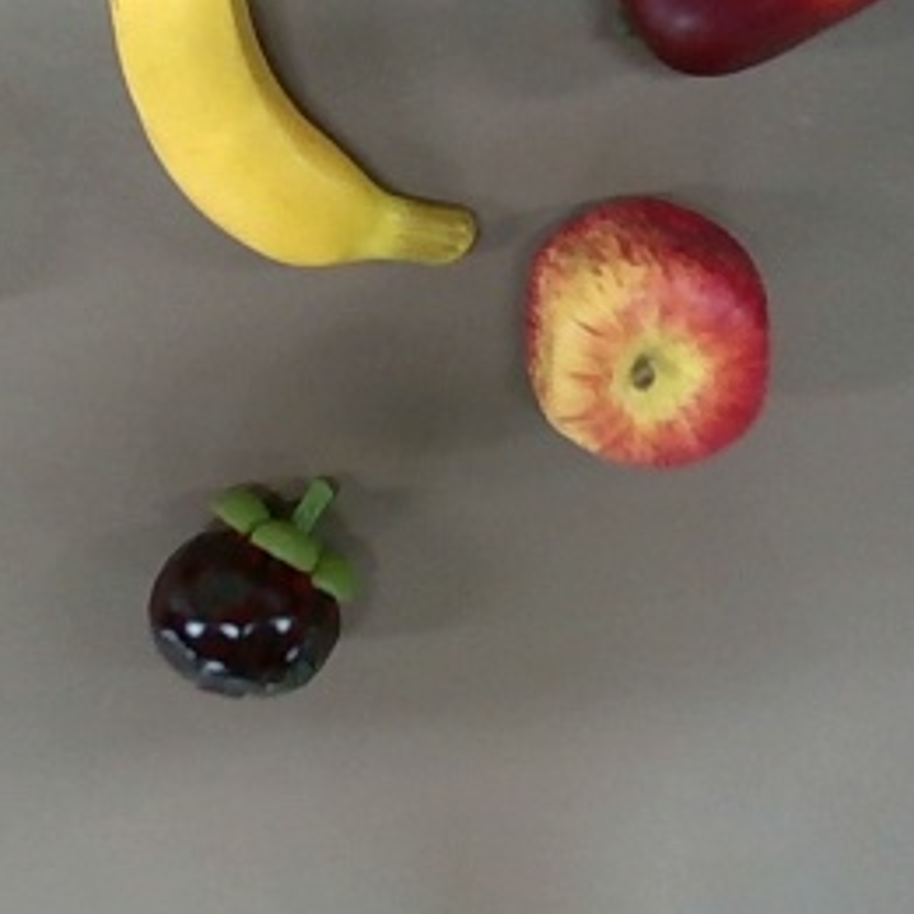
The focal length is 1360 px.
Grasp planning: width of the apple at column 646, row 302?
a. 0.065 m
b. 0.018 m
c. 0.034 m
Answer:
a
